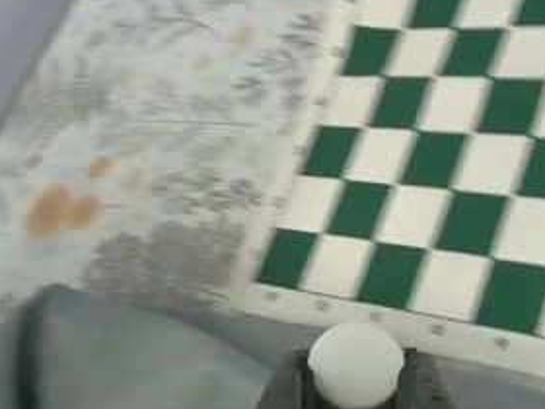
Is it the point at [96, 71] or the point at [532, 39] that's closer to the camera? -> the point at [532, 39]
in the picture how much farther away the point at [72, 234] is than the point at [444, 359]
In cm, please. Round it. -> roughly 22 centimetres
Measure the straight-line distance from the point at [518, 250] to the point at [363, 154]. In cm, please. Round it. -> roughly 13 centimetres
